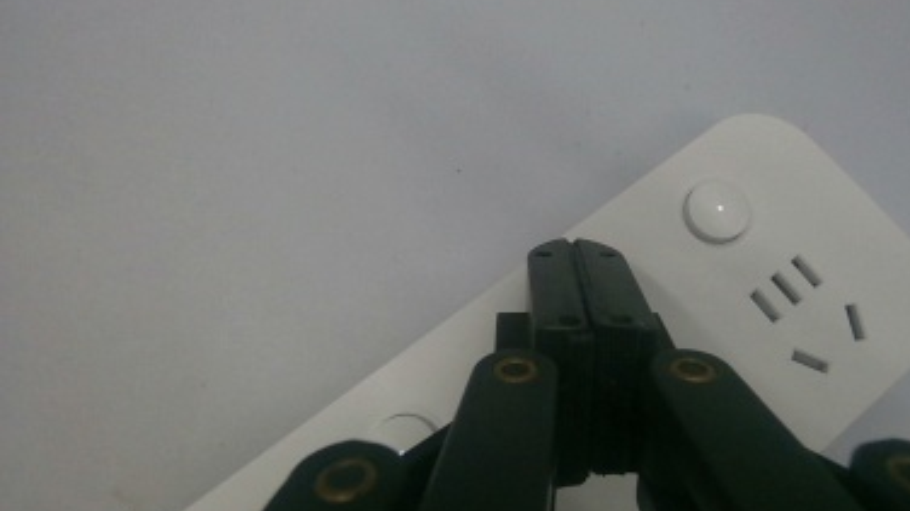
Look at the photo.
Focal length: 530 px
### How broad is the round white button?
Somewhere near 1.5 centimeters.

